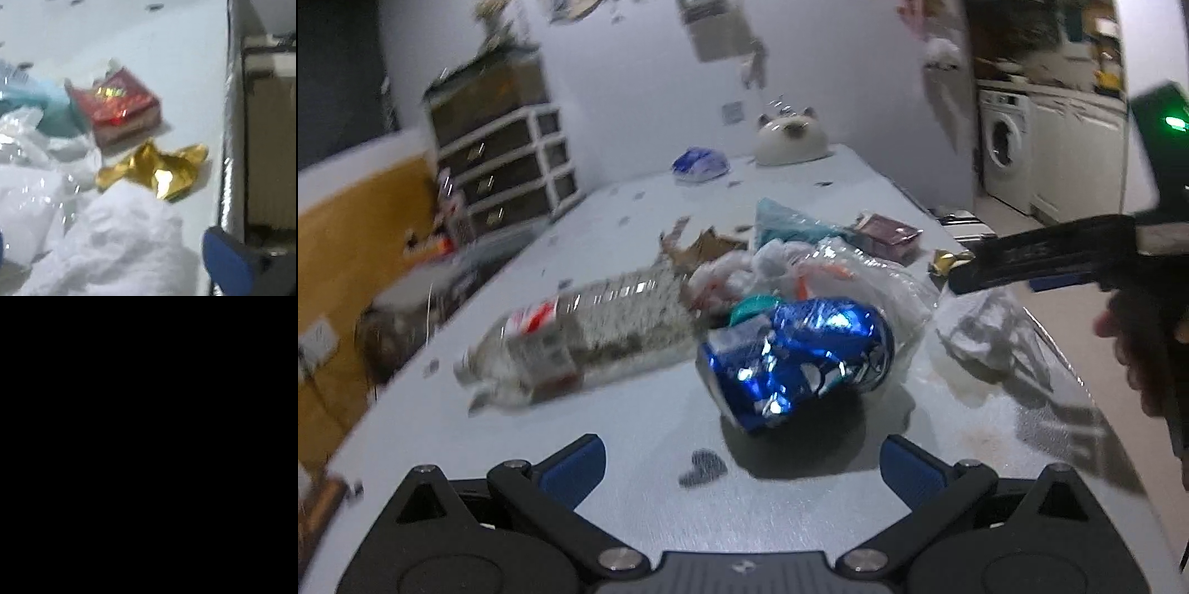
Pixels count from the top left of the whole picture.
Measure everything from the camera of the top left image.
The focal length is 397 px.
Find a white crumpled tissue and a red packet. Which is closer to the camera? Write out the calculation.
White crumpled tissue: pixel (124, 267), depth ≈ 15.8 cm
Red packet: pixel (119, 106), depth ≈ 29.7 cm
Depths: 15.8 < 29.7
Closer to the camera: white crumpled tissue
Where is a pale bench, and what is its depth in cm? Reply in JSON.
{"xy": [150, 42], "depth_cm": 46.4}
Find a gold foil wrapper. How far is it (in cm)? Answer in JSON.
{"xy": [155, 169], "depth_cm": 24.1}
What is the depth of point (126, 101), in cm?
30.0
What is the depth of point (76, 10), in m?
0.67
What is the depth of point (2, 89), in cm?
31.6
